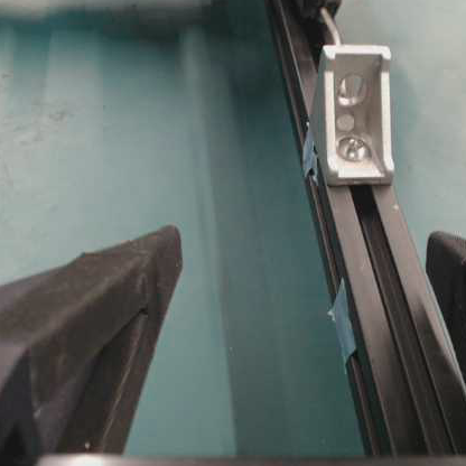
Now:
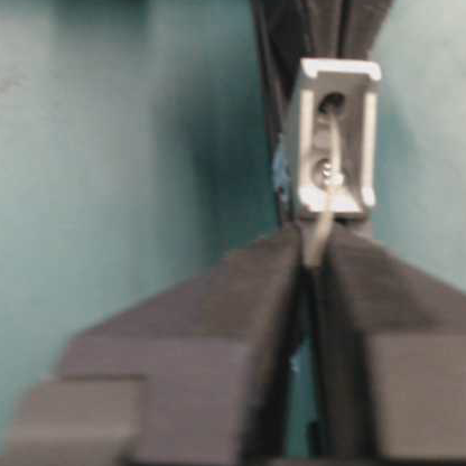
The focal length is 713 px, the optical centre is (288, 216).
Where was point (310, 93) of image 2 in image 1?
[331, 74]
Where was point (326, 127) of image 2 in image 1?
[347, 109]
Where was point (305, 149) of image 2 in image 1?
[329, 123]
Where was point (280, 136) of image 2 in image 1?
[307, 124]
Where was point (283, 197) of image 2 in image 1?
[314, 177]
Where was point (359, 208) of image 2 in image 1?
[381, 174]
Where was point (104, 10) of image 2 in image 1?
[143, 54]
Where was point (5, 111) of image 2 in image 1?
[61, 136]
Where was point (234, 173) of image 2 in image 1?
[267, 177]
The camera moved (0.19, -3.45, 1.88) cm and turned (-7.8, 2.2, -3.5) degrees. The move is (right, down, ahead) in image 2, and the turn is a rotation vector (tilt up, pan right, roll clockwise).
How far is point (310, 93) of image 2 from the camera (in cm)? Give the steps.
Same point in image 1: (331, 74)
Lens distortion: small
Corrected for the turn = (331, 74) rotated by (7.8, -2.2, 3.5) degrees = (317, -28)
Disparity in y = -28 - 93 = -121 px
Pixels from centre = -28 - 216 = -244 px
Depth = (focal length * move down - pixels from centre * move ahead) / disparity = (713 * (-3.45) - (-244) * 1.88) / (-121) = (-2459.85 - (-458.72)) / (-121) = -2001.13 / (-121) = 16.5 cm
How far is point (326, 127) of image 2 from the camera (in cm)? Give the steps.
Same point in image 1: (347, 109)
Lens distortion: small
Corrected for the turn = (347, 109) rotated by (7.8, -2.2, 3.5) degrees = (330, 11)
Disparity in y = 11 - 127 = -116 px
Pixels from centre = 11 - 216 = -205 px
Depth = (focal length * move down - pixels from centre * move ahead) / disparity = (713 * (-3.45) - (-205) * 1.88) / (-116) = (-2459.85 - (-385.4)) / (-116) = -2074.45 / (-116) = 17.9 cm
